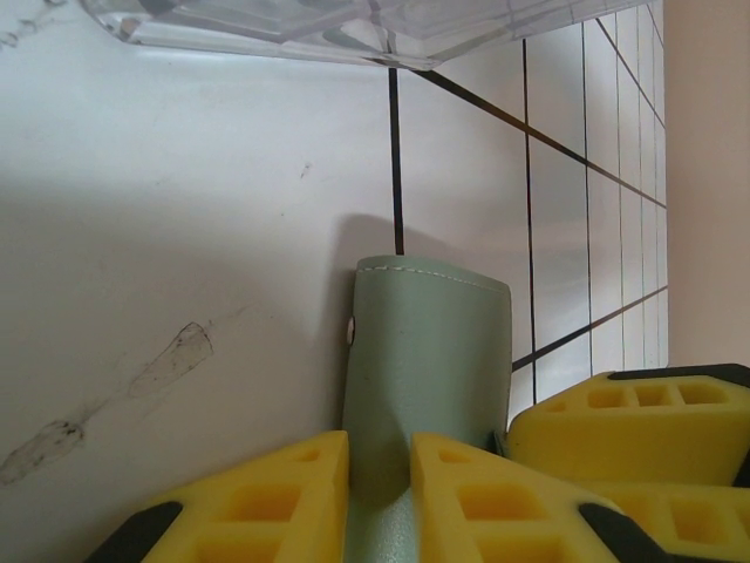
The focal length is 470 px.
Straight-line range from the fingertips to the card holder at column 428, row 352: 24mm.
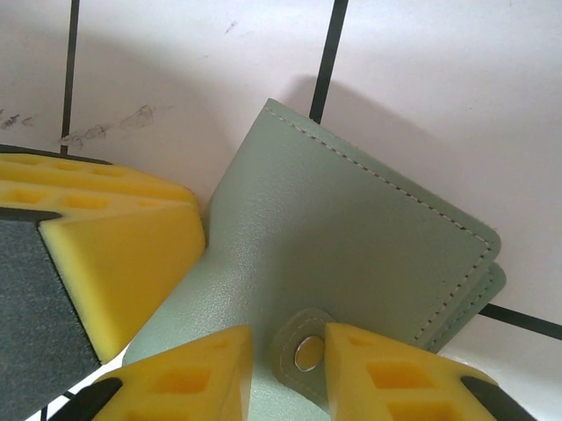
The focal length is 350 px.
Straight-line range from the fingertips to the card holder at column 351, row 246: 31mm.
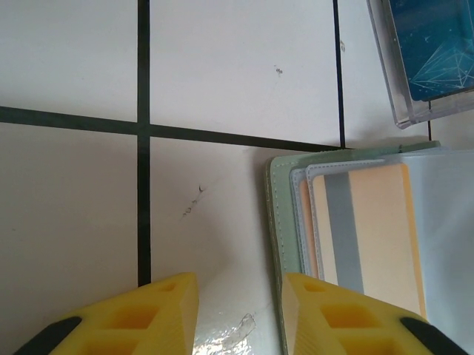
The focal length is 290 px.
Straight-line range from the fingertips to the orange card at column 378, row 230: 91mm.
